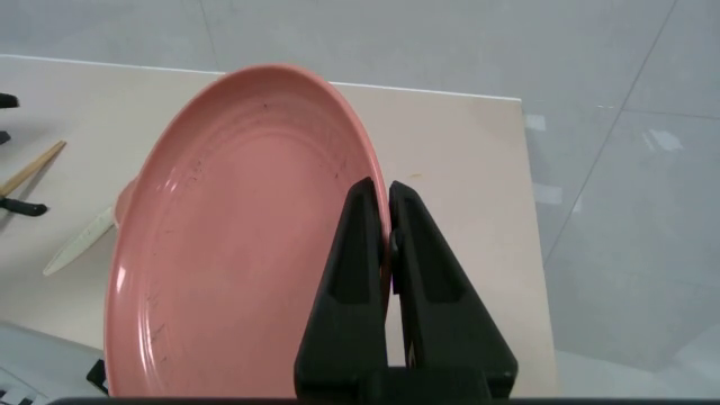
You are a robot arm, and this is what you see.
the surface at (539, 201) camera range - 29.3 inches
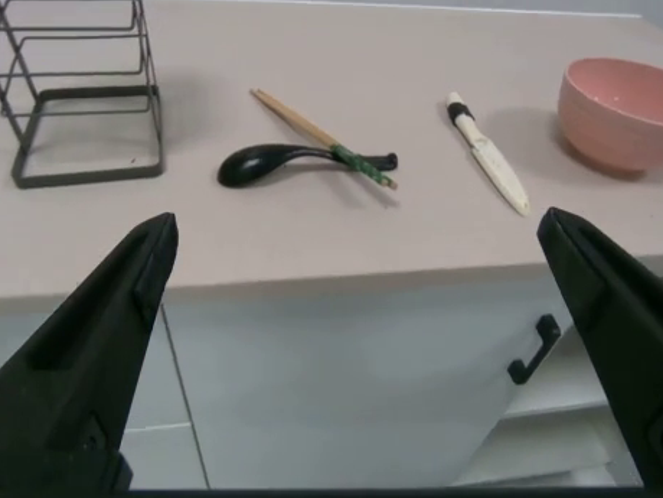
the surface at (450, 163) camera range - 18.1 inches
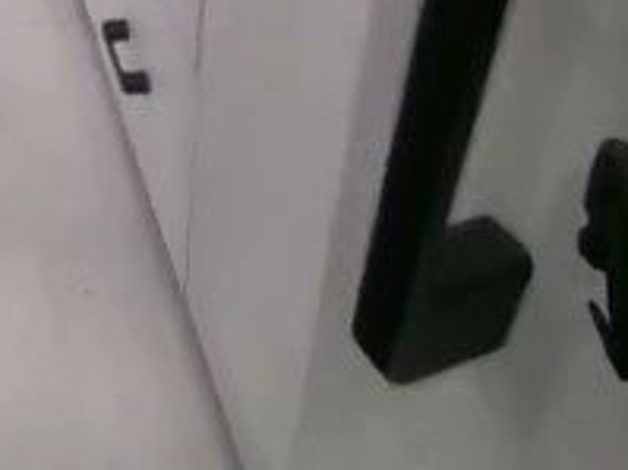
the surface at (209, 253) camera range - 27.9 inches
